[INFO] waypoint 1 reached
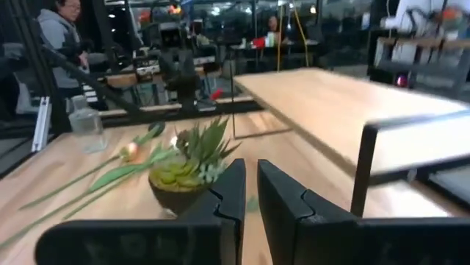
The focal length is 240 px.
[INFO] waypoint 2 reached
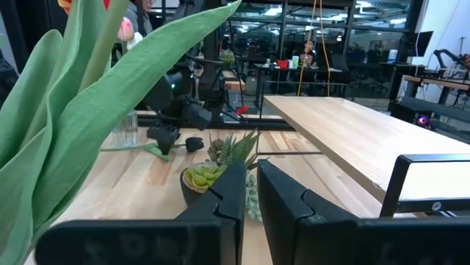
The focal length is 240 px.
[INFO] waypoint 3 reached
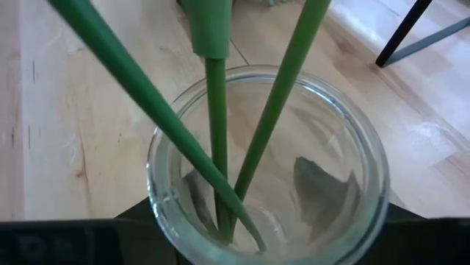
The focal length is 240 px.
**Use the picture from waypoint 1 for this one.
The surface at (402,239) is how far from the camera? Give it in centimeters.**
The depth is 3.7 cm.

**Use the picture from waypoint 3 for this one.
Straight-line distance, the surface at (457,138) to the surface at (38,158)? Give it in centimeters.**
Best guess: 39.7 cm.

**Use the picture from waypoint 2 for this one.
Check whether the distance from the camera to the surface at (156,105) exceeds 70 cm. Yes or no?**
No.

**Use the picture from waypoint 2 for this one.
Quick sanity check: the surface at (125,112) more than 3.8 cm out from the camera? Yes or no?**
Yes.

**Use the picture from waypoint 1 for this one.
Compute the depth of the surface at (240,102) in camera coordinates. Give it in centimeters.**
Roughly 77.1 cm.

